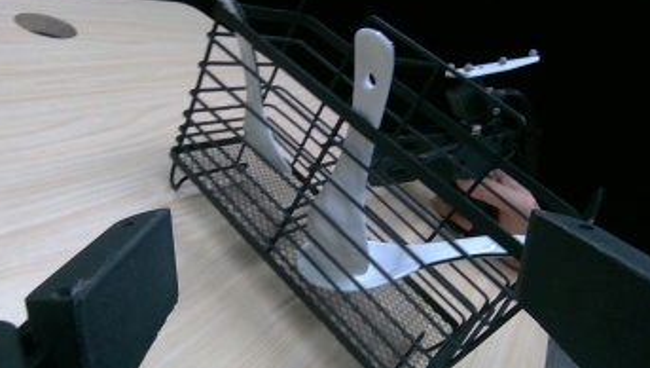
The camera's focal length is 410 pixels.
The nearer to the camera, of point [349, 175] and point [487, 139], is point [349, 175].
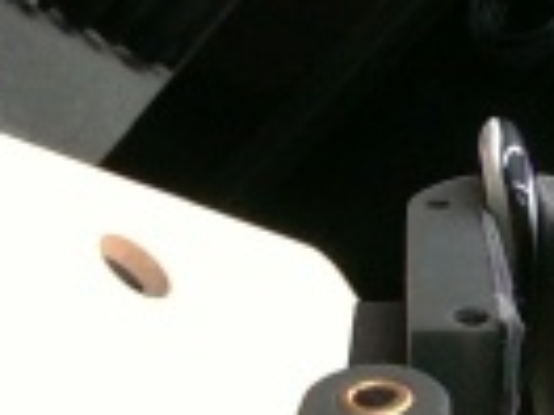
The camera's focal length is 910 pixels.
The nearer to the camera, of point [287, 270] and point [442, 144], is point [287, 270].
